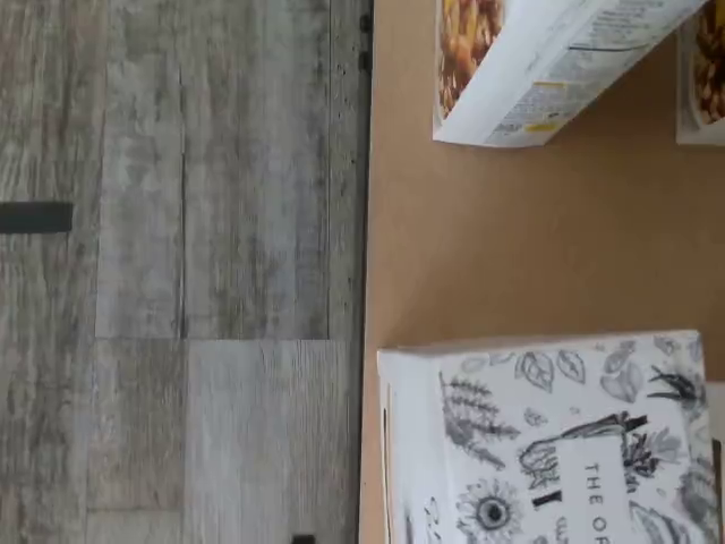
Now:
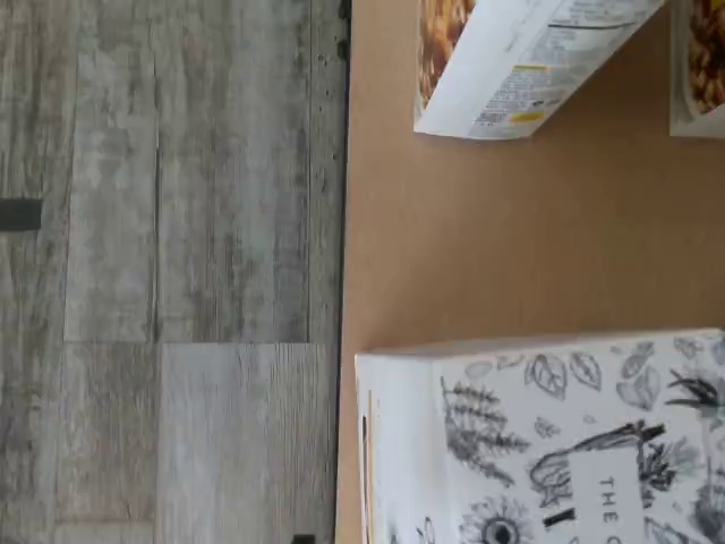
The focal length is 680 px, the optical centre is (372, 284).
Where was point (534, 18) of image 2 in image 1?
[555, 41]
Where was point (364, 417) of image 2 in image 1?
[384, 409]
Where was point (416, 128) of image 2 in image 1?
[435, 136]
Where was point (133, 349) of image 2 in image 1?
[161, 345]
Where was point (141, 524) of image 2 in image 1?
[169, 513]
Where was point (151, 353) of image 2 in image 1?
[178, 349]
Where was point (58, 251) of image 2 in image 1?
[88, 251]
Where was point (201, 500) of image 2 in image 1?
[226, 490]
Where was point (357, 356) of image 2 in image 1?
[379, 352]
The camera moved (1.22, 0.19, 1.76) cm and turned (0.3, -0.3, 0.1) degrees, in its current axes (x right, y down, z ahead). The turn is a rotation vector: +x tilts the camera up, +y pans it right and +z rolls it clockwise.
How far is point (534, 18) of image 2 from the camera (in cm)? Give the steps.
Same point in image 1: (555, 41)
Lens distortion: small
Without the rotation = (555, 41) rotated by (-0.3, 0.3, -0.1) degrees = (558, 44)
Shift in y = 44 - 18 = 26 px
Pixels from centre = 44 - 284 = -240 px
Depth = (focal length * move down - pixels from centre * move ahead) / shift = (680 * 0.19 - (-240) * 1.76) / 26 = (129.2 - (-422.4)) / 26 = 551.6 / 26 = 21.2 cm
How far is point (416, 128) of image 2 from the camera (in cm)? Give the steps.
Same point in image 1: (435, 136)
Lens distortion: small
Without the rotation = (435, 136) rotated by (-0.3, 0.3, -0.1) degrees = (438, 140)
Shift in x = 438 - 416 = 22 px
Pixels from centre = 438 - 372 = 66 px
Depth = (focal length * move right - pixels from centre * move ahead) / shift = (680 * 1.22 - 66 * 1.76) / 22 = (829.6 - 116.16) / 22 = 713.44 / 22 = 32.4 cm
